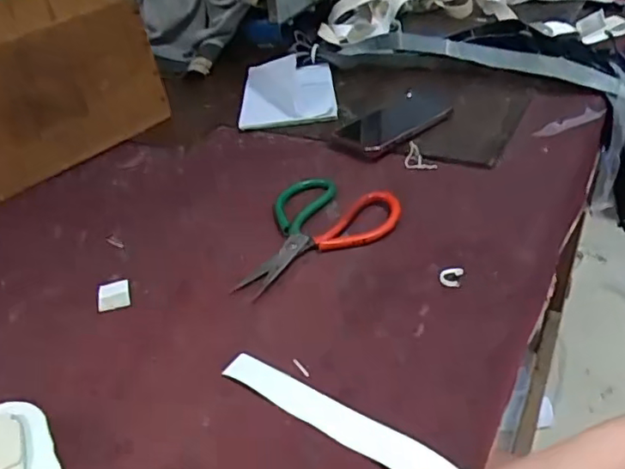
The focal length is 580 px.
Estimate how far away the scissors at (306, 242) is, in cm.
57.9
